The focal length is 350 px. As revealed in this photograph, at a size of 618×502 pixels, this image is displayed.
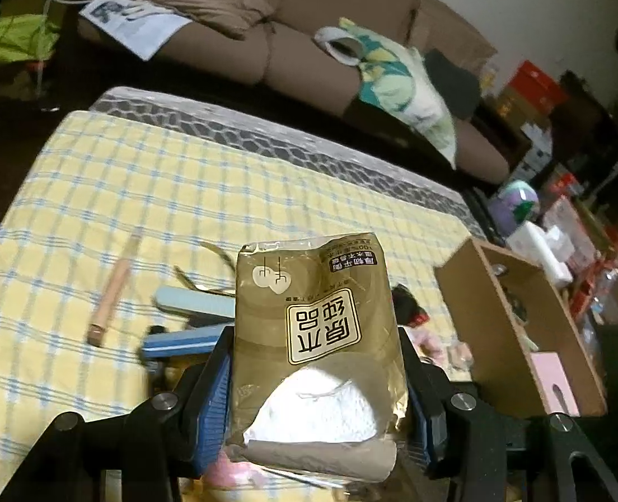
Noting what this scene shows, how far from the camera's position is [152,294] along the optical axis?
0.914 ft

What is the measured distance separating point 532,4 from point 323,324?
2.569m

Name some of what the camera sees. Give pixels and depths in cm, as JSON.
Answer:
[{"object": "cardboard box", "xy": [512, 334], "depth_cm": 35.3}]

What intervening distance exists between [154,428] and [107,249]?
0.267 meters

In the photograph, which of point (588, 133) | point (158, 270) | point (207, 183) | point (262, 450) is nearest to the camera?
point (262, 450)

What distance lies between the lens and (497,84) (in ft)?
6.310

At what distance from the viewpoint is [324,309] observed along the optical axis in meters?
0.105

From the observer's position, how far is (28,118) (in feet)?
2.602

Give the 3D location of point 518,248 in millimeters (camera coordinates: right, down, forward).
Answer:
(474, -4, 685)

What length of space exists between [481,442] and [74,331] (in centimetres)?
27.4

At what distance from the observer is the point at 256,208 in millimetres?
412

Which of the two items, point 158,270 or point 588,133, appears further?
point 588,133

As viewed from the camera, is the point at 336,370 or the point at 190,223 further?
the point at 190,223

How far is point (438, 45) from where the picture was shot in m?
1.385

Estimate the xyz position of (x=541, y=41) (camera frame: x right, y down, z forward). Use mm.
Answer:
(1622, -1465, 1677)

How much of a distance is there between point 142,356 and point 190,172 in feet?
0.792

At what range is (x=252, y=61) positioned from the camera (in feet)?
2.915

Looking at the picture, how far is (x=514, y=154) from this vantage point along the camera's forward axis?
1455 mm
